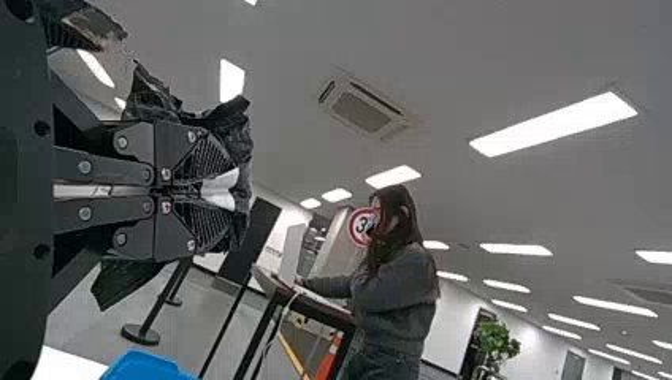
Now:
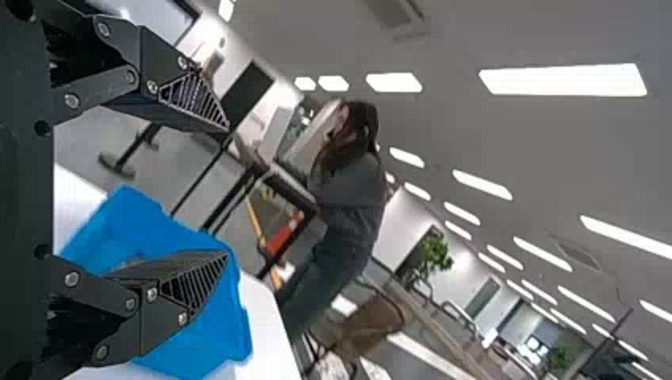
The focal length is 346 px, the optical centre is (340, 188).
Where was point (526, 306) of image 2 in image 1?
[627, 375]
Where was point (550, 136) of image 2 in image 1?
[563, 181]
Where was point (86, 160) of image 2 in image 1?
[106, 338]
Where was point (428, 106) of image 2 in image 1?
[432, 189]
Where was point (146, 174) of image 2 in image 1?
[171, 337]
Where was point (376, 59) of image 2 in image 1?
[368, 163]
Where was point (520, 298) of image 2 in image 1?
[615, 367]
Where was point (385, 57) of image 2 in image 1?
[377, 157]
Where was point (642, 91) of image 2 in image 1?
[631, 111]
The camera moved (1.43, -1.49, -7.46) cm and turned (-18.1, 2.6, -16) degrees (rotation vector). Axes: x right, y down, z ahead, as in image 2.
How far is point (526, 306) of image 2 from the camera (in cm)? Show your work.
Same point in image 1: (627, 375)
Lens distortion: small
Corrected for the turn = (627, 375) rotated by (18.1, -2.6, 16) degrees = (529, 305)
Shift in x = 529 - 526 = 3 px, too small to triangulate
Depth: about 638.9 cm
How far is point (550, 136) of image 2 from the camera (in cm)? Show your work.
Same point in image 1: (563, 181)
Lens distortion: small
Corrected for the turn = (563, 181) rotated by (18.1, -2.6, 16) degrees = (556, 132)
Shift in x = 556 - 550 = 6 px, too small to triangulate
Depth: about 322.7 cm
